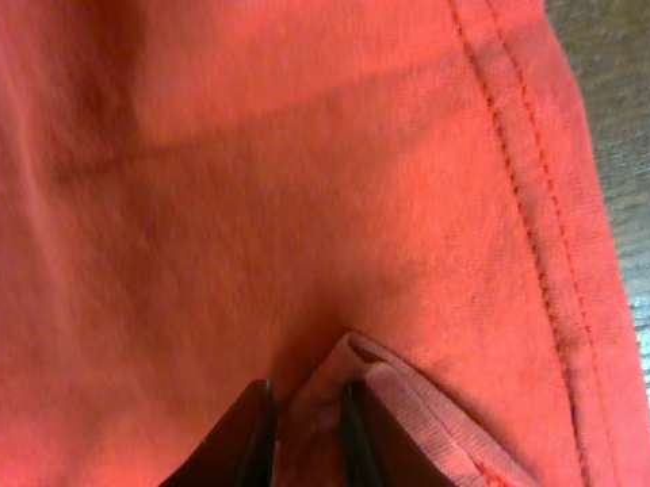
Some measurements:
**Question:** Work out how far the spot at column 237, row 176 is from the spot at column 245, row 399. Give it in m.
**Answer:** approximately 0.045m

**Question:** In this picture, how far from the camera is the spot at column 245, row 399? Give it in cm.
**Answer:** approximately 8.1cm

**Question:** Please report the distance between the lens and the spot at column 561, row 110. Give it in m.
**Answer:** approximately 0.083m

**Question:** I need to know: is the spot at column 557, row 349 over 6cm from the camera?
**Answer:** yes

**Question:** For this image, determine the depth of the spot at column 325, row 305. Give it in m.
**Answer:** approximately 0.094m

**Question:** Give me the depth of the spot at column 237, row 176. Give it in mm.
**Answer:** approximately 93mm

